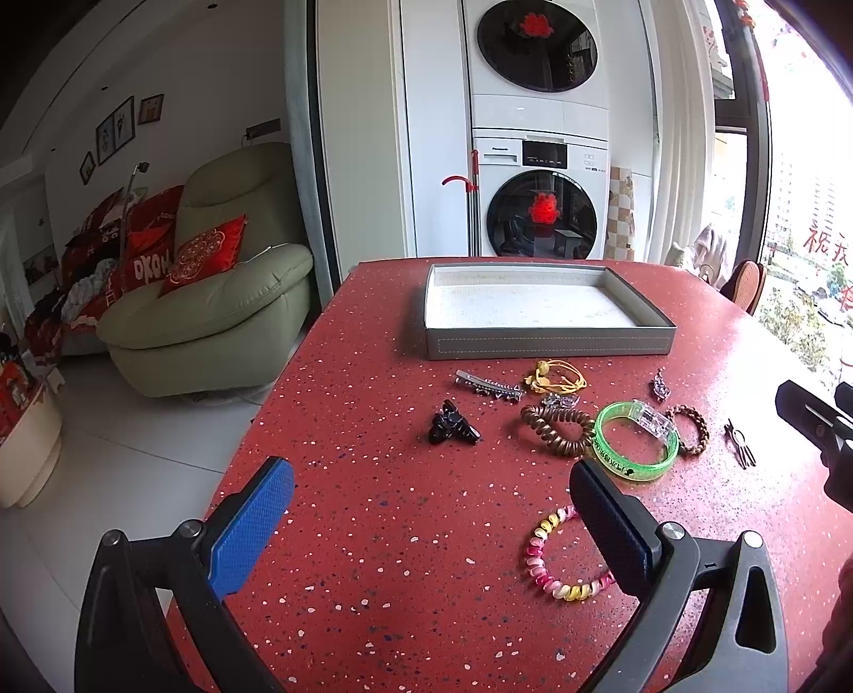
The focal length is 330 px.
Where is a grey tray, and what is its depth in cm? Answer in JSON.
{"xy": [496, 309], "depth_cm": 42.2}
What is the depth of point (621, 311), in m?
0.41
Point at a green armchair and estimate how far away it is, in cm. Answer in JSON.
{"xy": [226, 330], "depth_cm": 92.0}
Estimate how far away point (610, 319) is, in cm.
38.6
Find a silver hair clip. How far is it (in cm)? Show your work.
Location: (481, 386)
Opposite edges: (456, 378), (521, 396)
Size in pixels = sqrt((521 - 456)^2 + (396 - 378)^2) = 67 px
Actual size ≈ 6.1 cm
Distance = focal length * actual size / size in pixels = 330 * 6.1 / 67 = 30.0 cm
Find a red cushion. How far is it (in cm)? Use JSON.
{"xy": [211, 254], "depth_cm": 108.6}
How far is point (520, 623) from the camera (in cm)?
12.9
